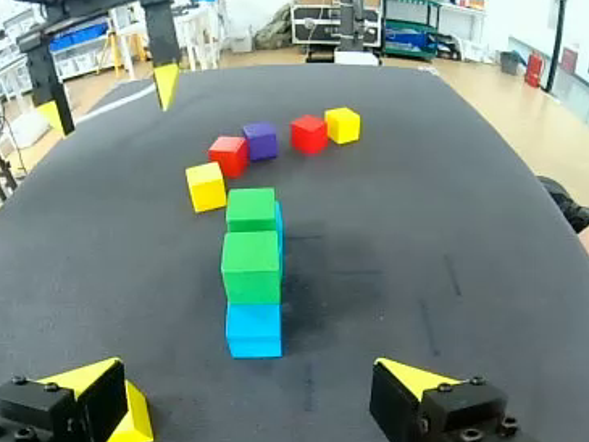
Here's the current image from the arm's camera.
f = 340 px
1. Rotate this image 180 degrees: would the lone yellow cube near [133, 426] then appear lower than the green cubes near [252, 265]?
no
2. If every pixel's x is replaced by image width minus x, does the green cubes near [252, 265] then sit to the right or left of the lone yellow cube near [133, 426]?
left
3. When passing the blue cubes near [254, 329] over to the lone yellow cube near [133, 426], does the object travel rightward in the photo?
no
